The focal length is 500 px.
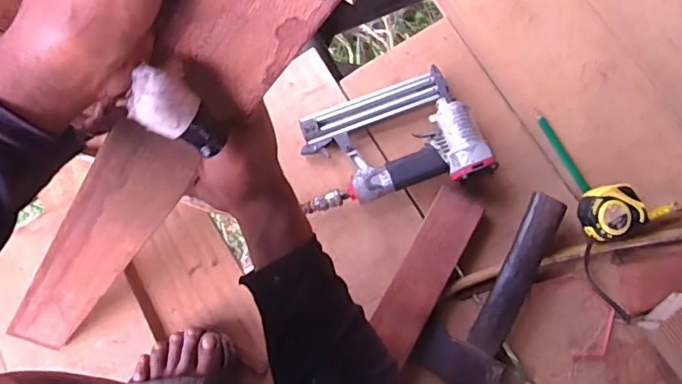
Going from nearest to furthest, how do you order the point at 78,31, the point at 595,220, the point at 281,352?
the point at 78,31 < the point at 281,352 < the point at 595,220

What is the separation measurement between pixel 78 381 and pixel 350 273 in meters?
0.345

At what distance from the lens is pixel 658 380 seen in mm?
631

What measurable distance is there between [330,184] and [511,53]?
1.093 ft

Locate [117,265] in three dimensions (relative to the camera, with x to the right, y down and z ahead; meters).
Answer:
(-0.204, 0.066, 0.489)

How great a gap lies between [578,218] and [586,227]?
0.016 meters

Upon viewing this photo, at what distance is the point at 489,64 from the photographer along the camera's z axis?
71.2 cm

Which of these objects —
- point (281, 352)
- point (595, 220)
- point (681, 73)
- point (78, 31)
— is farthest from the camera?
point (681, 73)

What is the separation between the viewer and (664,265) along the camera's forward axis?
0.636 metres

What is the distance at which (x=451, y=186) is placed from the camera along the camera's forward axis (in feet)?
2.214

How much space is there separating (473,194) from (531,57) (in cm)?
23.4

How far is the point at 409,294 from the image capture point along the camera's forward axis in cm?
64.3

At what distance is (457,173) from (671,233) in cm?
30.2

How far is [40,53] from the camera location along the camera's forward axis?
0.231 m

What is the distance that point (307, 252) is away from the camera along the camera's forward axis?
0.369m

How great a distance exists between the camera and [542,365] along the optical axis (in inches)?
25.82

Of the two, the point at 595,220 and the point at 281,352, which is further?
the point at 595,220

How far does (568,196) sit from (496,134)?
130 mm

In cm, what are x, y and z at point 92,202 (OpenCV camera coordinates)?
(-19.2, 0.6, 41.0)

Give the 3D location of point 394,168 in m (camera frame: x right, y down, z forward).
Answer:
(0.073, -0.032, 0.661)

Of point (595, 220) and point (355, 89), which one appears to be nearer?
point (595, 220)

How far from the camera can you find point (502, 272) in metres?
0.640
